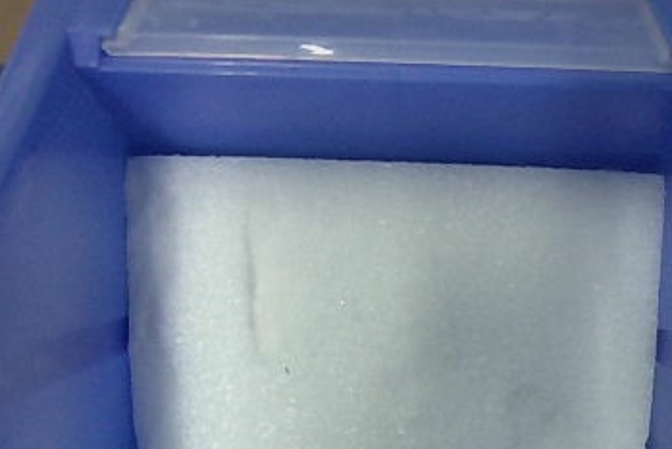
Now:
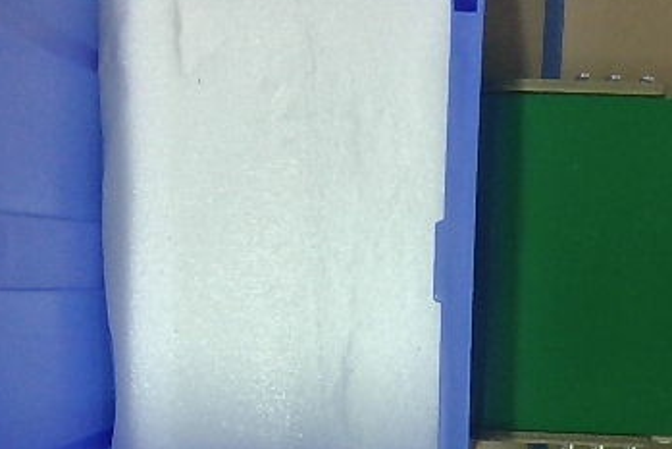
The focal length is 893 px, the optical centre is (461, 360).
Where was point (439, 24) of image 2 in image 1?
[642, 285]
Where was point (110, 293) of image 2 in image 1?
out of view
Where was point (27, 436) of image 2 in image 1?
out of view
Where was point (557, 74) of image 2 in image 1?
out of view
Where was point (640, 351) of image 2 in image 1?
out of view
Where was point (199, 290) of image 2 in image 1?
out of view
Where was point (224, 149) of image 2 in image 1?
out of view
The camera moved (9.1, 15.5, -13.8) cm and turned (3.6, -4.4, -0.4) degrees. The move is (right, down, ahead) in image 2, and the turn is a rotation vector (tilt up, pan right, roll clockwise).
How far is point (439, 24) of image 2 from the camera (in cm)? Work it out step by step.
Match in image 1: (642, 285)
Lens distortion: small
Without the rotation = (642, 285) rotated by (-3.6, 4.4, 0.4) degrees = (714, 342)
Shift in y = 342 - 24 = 318 px
Pixels from centre = 342 - 360 = -18 px
Depth = (focal length · move down - pixels from centre · move ahead) / shift = (893 · 15.5 - (-18) · (-13.8)) / 318 = (13841.5 - 248.4) / 318 = 13593.1 / 318 = 42.7 cm
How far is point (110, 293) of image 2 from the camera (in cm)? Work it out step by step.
Match in image 1: out of view, so can't triangulate
Estimated depth ≈ 43.8 cm
